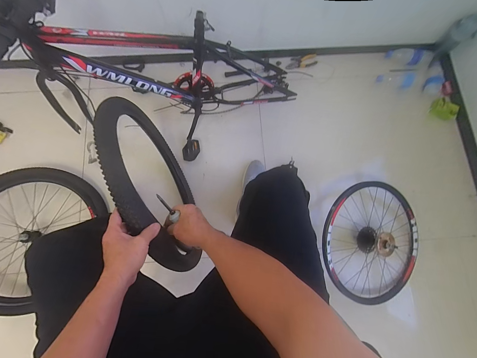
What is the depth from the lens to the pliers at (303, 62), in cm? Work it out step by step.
Edge pixels: (285, 67), (317, 60)
Physical span parallel to the image plane ≈ 15.6 cm
Span in the image = √((317 − 285)² + (67 − 60)²) = 33 px
Focal length ≈ 220 px
Distance from the camera = focal length × physical span ÷ span in the image = 220 × 15.6 ÷ 33 = 104.0 cm
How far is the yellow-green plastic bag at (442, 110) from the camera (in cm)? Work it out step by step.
Edge pixels: (432, 102), (456, 117)
Physical span parallel to the image plane ≈ 12.7 cm
Span in the image = √((456 − 432)² + (117 − 102)²) = 28 px
Distance from the camera = focal length × physical span ÷ span in the image = 220 × 12.7 ÷ 28 = 99.8 cm
